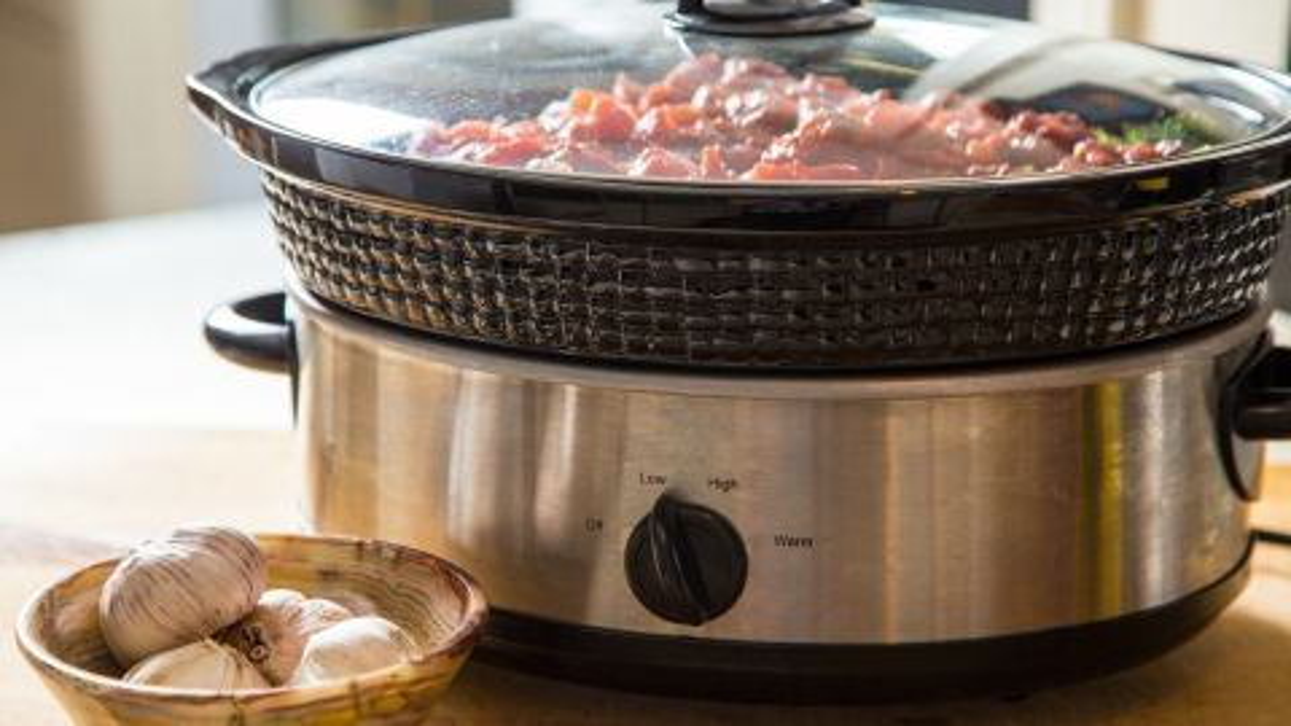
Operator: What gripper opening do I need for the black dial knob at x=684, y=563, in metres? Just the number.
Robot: 0.04
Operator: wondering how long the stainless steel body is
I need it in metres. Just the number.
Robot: 0.30
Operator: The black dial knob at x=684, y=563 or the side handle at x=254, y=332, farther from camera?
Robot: side handle
